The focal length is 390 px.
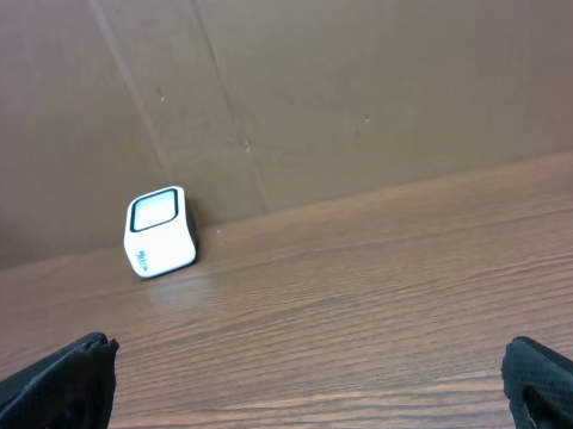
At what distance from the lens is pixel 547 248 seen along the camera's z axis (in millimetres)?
370

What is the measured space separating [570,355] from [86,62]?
2.247 ft

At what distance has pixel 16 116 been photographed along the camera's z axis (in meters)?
0.656

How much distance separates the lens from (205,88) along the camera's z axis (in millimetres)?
586

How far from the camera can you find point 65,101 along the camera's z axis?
63.0cm

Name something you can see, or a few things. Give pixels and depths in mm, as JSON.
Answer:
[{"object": "brown cardboard wall", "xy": [418, 82], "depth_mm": 535}]

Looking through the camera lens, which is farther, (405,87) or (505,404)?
(405,87)

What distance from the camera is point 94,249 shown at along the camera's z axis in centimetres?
74.7

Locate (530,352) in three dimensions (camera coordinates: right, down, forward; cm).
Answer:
(5.3, 3.0, 8.0)

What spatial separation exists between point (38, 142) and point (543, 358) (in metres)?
0.769

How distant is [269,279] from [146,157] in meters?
0.323

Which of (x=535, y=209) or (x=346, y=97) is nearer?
(x=535, y=209)

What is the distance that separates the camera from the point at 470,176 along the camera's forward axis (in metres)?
0.562

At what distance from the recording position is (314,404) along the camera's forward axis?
11.71 inches

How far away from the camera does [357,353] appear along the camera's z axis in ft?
1.081

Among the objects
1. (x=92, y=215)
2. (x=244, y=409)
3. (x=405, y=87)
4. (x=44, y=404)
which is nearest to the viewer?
(x=44, y=404)

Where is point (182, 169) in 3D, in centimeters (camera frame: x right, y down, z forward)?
(-17.0, -7.4, 65.6)

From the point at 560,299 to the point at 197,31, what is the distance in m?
0.541
